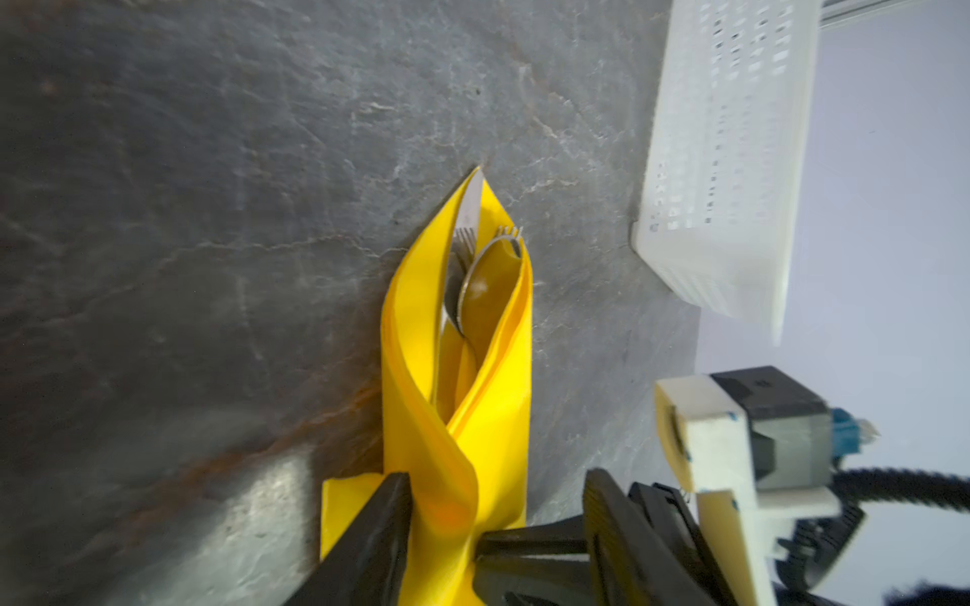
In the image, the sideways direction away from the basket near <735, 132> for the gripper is left.
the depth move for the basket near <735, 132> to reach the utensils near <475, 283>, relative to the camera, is closer
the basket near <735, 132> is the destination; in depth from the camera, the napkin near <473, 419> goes farther
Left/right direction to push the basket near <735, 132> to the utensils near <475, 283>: left.
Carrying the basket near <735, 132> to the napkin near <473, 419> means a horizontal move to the left in the frame.
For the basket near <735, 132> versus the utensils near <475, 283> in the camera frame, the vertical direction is up.
